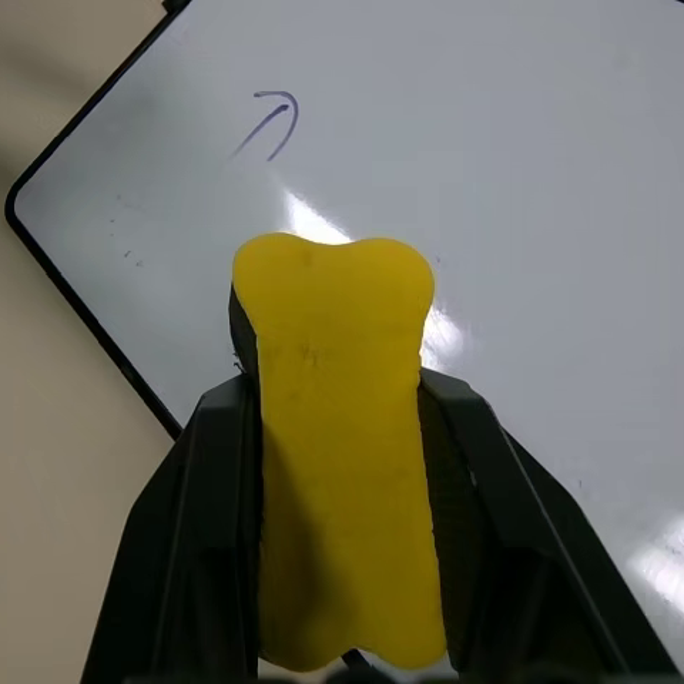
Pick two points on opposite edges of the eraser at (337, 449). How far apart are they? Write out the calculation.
Physical span ≈ 6.4 cm
Endpoints: (330, 243), (344, 653)
Span in pixels = √((344 - 330)² + (653 - 243)²) = 410 px
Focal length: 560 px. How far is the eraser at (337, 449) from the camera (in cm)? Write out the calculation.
Distance = focal length × physical span / span in pixels = 560 × 6.4 / 410 = 8.7 cm
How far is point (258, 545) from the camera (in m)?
0.08
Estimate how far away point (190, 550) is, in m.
0.06
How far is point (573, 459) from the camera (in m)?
0.15
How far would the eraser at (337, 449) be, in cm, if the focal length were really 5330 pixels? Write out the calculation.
Distance = focal length × physical span / span in pixels = 5330 × 6.4 / 410 = 83.2 cm
